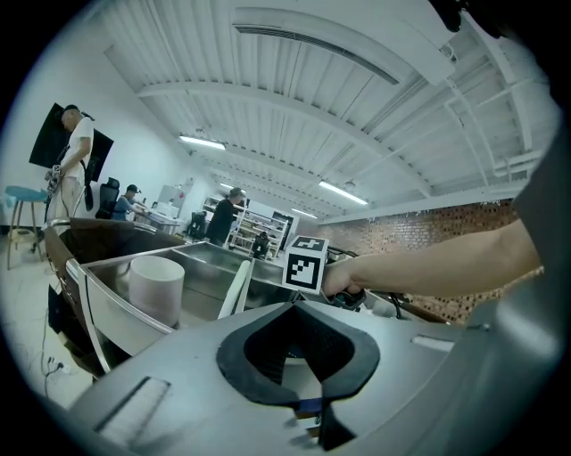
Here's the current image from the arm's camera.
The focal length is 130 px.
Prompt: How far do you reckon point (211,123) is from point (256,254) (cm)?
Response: 347.6 cm.

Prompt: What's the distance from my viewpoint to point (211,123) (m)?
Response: 2.135 m.

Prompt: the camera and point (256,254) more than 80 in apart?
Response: Yes.

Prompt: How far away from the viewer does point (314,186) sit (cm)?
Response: 350.8 cm.

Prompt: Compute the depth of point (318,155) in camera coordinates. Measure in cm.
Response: 235.3 cm.

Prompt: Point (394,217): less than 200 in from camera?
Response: Yes.

